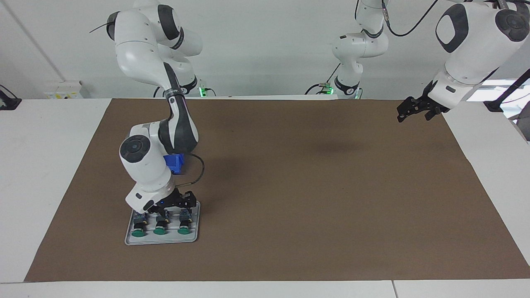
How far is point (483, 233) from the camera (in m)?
0.885
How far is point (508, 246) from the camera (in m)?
0.862
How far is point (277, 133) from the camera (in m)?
1.123
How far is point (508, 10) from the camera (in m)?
0.486
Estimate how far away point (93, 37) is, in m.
1.586
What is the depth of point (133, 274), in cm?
78.6
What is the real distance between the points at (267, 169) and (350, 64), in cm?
63.2
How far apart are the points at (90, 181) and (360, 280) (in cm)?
101.4
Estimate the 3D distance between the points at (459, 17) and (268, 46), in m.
1.280
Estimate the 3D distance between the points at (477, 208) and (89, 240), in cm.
136.8
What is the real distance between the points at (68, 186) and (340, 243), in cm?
100.9
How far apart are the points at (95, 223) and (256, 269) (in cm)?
57.4
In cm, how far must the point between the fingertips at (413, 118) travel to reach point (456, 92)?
21.0
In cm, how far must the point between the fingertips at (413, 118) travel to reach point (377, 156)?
29.1
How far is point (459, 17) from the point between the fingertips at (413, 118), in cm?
31.1
